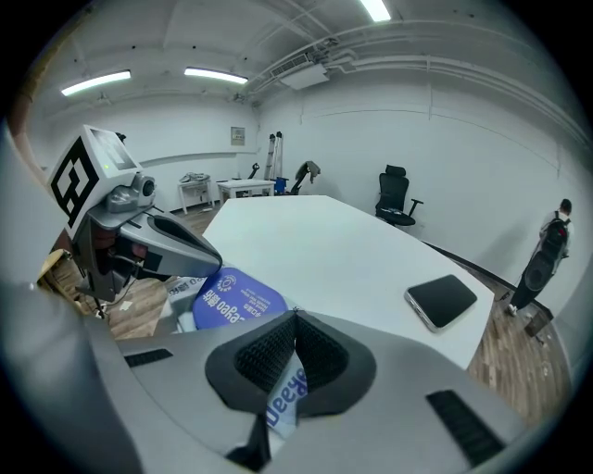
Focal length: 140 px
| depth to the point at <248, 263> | 0.23m. |
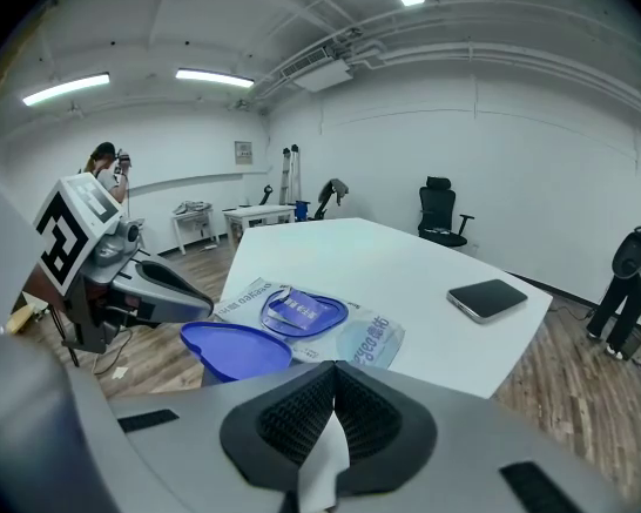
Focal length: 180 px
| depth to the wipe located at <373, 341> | 0.15m. |
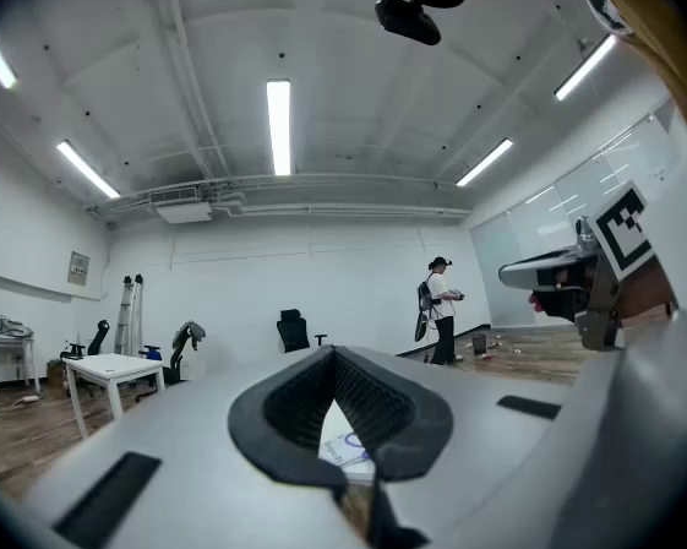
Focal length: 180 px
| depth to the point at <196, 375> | 2.29m. |
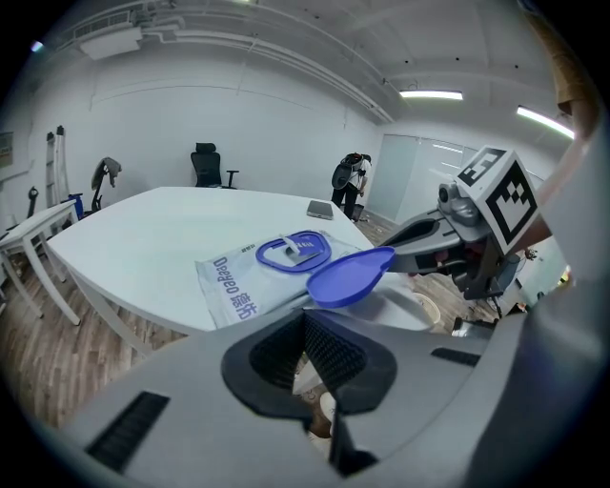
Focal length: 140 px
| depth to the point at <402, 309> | 0.16m. |
